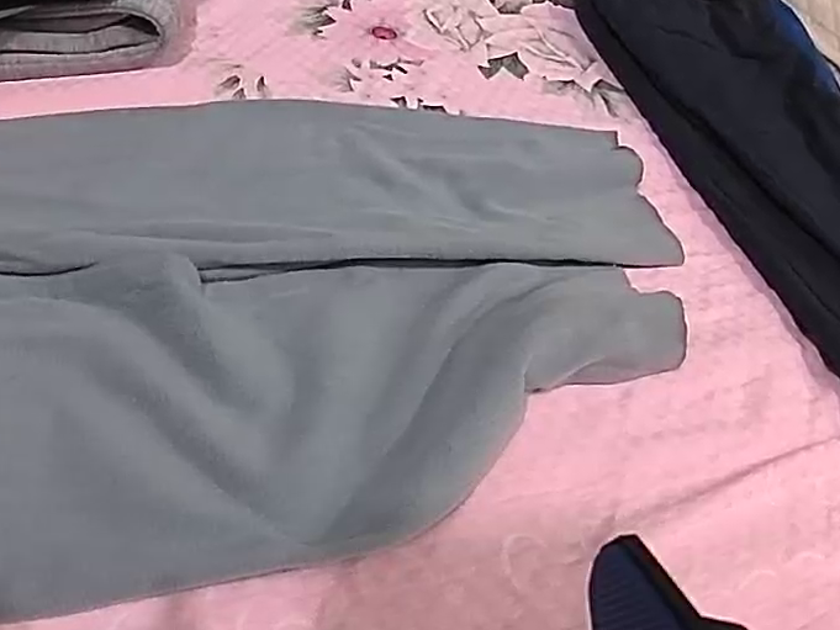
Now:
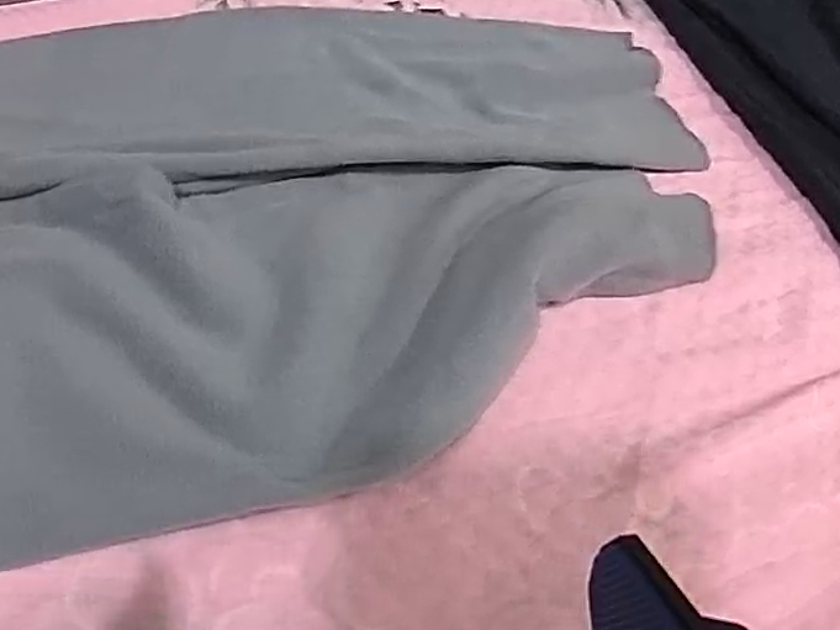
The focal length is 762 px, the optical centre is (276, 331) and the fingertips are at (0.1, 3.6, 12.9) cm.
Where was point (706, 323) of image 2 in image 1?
[674, 408]
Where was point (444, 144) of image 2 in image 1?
[441, 241]
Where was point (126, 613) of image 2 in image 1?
out of view
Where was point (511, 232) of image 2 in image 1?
[502, 326]
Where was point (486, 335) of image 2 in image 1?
[479, 419]
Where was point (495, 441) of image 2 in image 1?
[484, 513]
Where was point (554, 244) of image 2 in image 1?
[541, 338]
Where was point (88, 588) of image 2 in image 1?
out of view
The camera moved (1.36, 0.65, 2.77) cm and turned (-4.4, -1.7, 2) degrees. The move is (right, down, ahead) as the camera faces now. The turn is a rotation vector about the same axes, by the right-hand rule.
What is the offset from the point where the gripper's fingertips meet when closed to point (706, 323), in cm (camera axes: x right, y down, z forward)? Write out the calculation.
In image 1: (674, 408)
Lens distortion: too large to triangulate
Depth by eye ≈ 23.1 cm
Right of the camera ≈ 14.7 cm
Down from the camera ≈ -0.3 cm
From the fingertips = (right, down, depth) − fingertips = (14.7, -0.3, 23.1) − (0.1, 3.6, 12.9) = (14.6, -3.9, 10.2) cm
Between the fingers? no
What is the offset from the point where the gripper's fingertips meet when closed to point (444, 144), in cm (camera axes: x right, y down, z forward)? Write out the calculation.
In image 1: (441, 241)
Lens distortion: too large to triangulate
Depth by eye ≈ 27.3 cm
Right of the camera ≈ 6.2 cm
Down from the camera ≈ -7.0 cm
From the fingertips = (right, down, depth) − fingertips = (6.2, -7.0, 27.3) − (0.1, 3.6, 12.9) = (6.1, -10.6, 14.4) cm
Between the fingers? no
